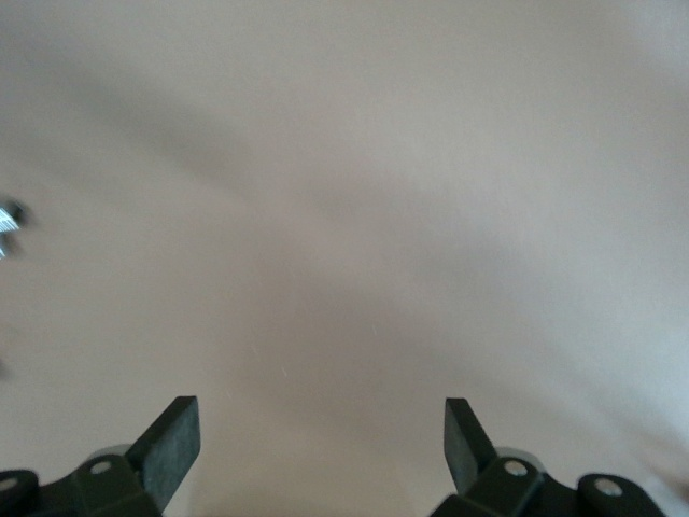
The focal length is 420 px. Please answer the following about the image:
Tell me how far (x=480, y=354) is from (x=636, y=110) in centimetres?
25.7

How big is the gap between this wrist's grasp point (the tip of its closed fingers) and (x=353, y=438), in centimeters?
31.0

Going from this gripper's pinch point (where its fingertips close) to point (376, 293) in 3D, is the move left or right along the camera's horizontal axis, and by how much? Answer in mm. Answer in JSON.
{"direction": "right", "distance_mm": 36}

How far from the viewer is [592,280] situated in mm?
406

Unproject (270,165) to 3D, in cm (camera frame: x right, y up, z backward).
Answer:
(-6.0, 7.6, -32.4)

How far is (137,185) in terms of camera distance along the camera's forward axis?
1.041ft

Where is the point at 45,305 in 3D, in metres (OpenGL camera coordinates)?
(-0.252, -0.035, -0.345)

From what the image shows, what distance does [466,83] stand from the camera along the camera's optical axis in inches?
12.56

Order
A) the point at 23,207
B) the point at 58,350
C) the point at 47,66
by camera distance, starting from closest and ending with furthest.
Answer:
1. the point at 47,66
2. the point at 23,207
3. the point at 58,350

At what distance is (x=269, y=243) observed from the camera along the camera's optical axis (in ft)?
1.146

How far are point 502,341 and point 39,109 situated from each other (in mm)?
437

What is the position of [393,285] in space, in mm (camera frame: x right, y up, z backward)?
(41, -21, -380)

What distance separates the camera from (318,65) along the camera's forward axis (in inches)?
11.86

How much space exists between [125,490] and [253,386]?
1.051ft

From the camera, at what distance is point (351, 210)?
1.140ft

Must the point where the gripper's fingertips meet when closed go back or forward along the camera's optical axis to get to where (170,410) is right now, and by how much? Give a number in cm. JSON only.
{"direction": "back", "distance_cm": 2.8}

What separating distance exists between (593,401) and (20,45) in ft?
2.012

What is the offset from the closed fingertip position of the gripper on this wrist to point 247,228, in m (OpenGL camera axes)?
(-0.072, 0.090, -0.178)

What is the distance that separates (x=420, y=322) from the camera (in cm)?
39.9

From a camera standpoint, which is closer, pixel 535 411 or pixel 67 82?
pixel 67 82

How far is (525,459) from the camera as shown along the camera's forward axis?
10.7 cm

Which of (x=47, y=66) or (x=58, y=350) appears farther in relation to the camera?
(x=58, y=350)

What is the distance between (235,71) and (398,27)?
12.2 cm

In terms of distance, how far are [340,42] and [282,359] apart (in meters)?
0.274

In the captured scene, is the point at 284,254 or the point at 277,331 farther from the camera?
the point at 277,331

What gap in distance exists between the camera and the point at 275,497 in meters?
0.467

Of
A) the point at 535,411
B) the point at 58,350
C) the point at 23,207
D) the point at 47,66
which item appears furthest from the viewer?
the point at 535,411
